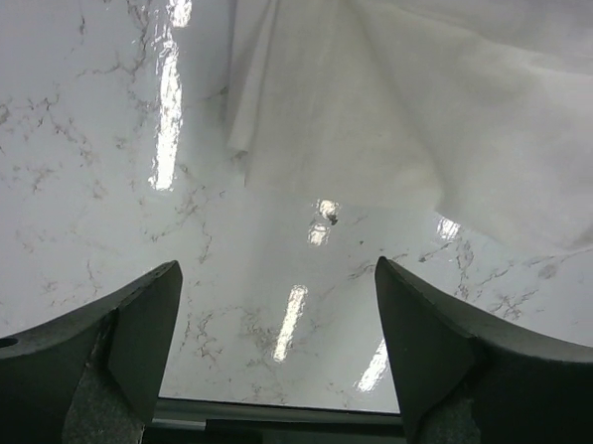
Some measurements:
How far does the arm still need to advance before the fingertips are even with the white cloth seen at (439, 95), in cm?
9.5
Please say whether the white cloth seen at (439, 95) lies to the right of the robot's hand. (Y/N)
Y
